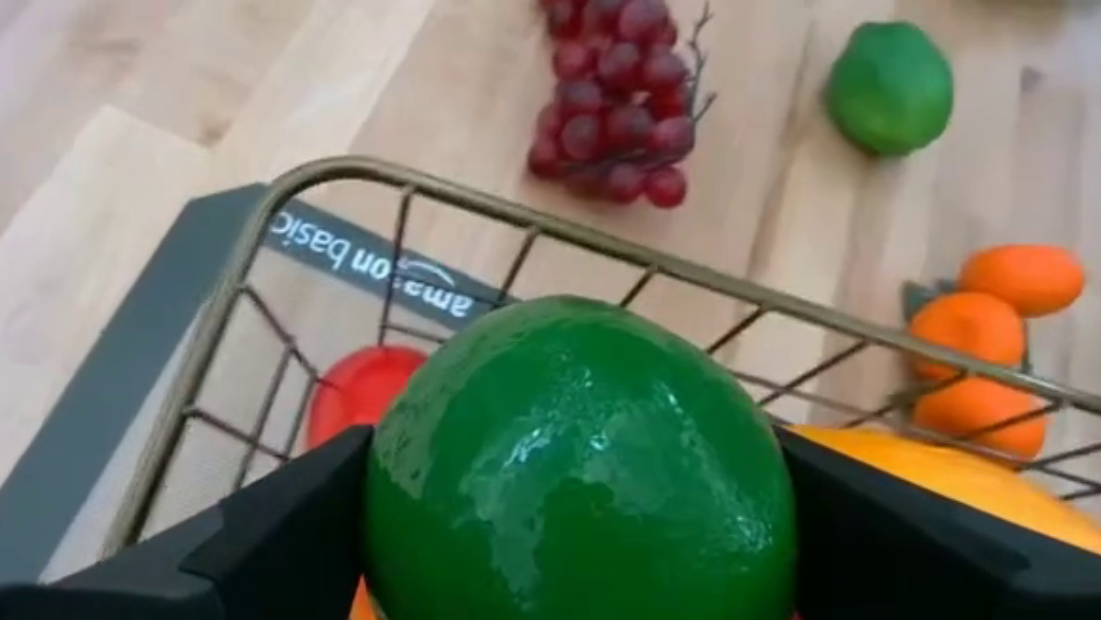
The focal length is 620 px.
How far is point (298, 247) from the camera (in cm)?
24.5
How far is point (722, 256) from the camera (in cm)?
28.8
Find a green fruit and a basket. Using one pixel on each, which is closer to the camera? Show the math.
Green fruit: pixel (580, 548), depth ≈ 6.9 cm
Basket: pixel (218, 463), depth ≈ 21.7 cm
Compare the depths: 6.9 < 21.7
Closer: green fruit
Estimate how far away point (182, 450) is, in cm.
21.6
